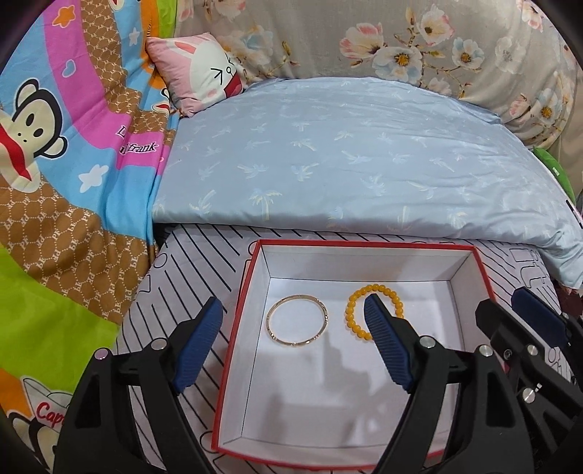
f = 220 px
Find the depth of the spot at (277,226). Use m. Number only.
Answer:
0.280
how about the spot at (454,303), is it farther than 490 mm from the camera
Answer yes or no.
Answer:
No.
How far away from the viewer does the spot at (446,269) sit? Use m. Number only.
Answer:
0.209
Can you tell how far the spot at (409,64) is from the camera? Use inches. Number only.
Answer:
24.9
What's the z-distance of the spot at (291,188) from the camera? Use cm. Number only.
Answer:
30.0
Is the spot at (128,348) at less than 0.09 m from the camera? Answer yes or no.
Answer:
No.
